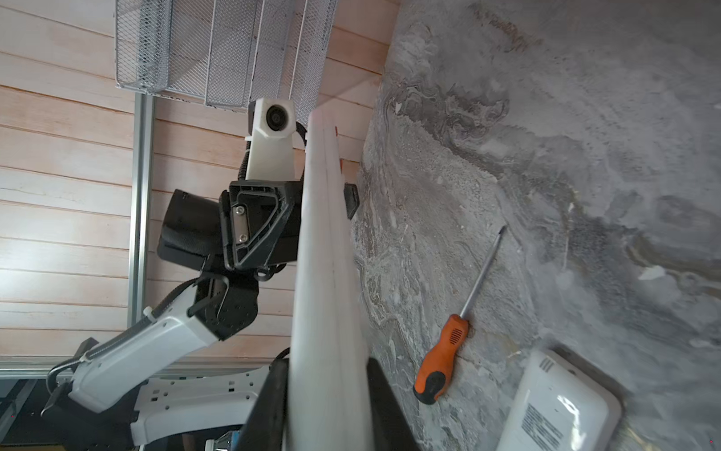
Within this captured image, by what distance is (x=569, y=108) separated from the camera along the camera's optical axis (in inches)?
10.37

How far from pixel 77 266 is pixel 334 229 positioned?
0.765 meters

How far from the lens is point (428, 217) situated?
0.410m

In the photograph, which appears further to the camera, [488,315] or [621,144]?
[488,315]

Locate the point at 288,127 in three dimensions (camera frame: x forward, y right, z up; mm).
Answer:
(257, -66, 82)

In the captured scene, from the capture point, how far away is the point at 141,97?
47.9 centimetres

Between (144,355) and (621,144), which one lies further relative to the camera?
(144,355)

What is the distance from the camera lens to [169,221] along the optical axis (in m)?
0.271

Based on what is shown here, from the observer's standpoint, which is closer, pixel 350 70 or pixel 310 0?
pixel 310 0

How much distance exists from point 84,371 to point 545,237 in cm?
51.3

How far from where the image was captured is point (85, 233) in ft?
1.810

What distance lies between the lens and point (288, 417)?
2.67 inches

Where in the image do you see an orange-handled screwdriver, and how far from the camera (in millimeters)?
(448, 343), 332 millimeters

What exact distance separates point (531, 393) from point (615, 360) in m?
0.059

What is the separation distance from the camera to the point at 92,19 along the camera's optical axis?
0.434 metres

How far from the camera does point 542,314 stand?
269 mm

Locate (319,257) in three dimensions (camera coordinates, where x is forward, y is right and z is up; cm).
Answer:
(9.4, -1.4, -0.9)

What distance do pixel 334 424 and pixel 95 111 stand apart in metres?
0.686

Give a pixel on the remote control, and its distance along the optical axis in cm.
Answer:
(328, 292), 8.5 cm
